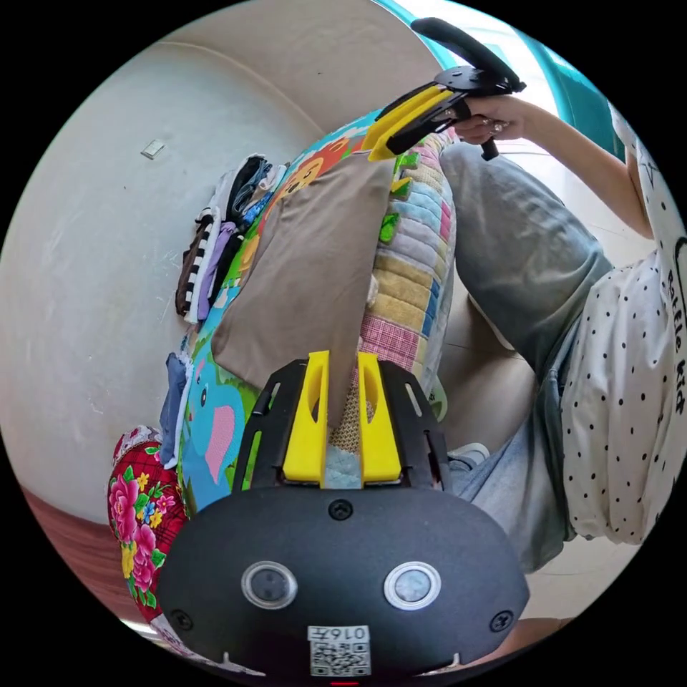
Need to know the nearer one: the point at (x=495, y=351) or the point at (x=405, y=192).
The point at (x=405, y=192)
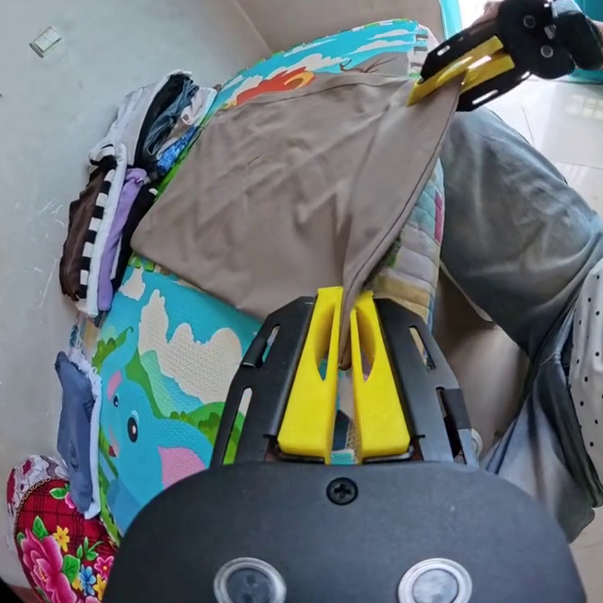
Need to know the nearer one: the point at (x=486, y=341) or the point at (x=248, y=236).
The point at (x=248, y=236)
